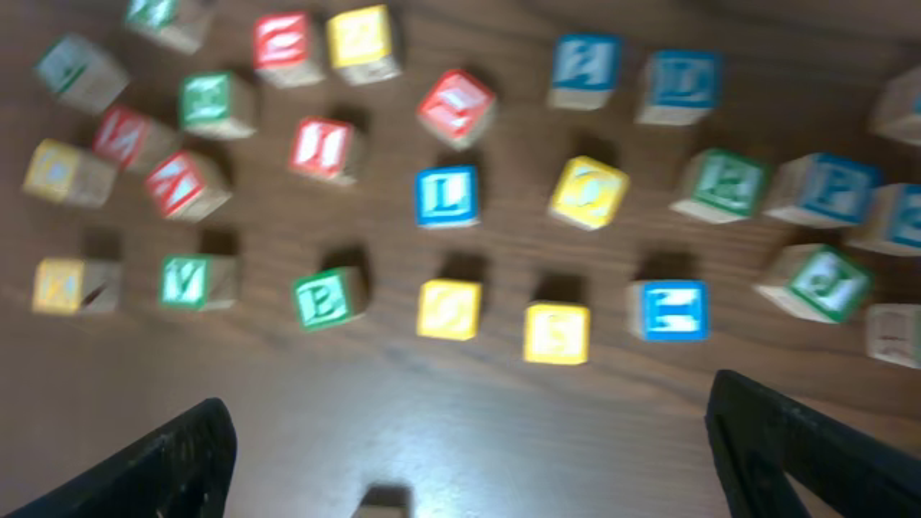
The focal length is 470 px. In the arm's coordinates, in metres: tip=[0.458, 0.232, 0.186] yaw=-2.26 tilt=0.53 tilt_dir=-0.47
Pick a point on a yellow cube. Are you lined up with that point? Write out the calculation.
Yellow cube: at (557, 321)
Spot straight below the gripper: (496, 340)
Gap right in the image ≈ 0.035 m
Gap up in the image ≈ 0.013 m
Image right, in the arm's axes = (cos(yaw), sin(yaw)) = (cos(-2.26), sin(-2.26)) = (-0.636, -0.772)
Image up, in the arm's axes = (-sin(yaw), cos(yaw)) = (0.772, -0.636)
Move = gap right × image right + gap up × image up = 0.035 × (-0.636, -0.772) + 0.013 × (0.772, -0.636) = (-0.012, -0.035) m
Target = tip + move = (0.458, 0.232) + (-0.012, -0.035) = (0.446, 0.197) m
Distance to move = √((-0.012)² + (-0.035)²) = 0.037 m
Lined up (within 0.02 m)? 0.037 ≥ 0.02, so no
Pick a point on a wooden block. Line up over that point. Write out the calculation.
Wooden block: at (84, 78)
Spot straight below the gripper: (496, 340)
Gap right in the image ≈ -0.259 m
Gap up in the image ≈ 0.165 m
Image right, in the arm's axes = (cos(yaw), sin(yaw)) = (cos(-2.26), sin(-2.26)) = (-0.636, -0.772)
Image up, in the arm's axes = (-sin(yaw), cos(yaw)) = (0.772, -0.636)
Move = gap right × image right + gap up × image up = -0.259 × (-0.636, -0.772) + 0.165 × (0.772, -0.636) = (0.292, 0.095) m
Target = tip + move = (0.458, 0.232) + (0.292, 0.095) = (0.750, 0.327) m
Distance to move = √(0.292² + 0.095²) = 0.307 m
Lined up to begin with (within 0.02 m)? 0.307 ≥ 0.02, so no
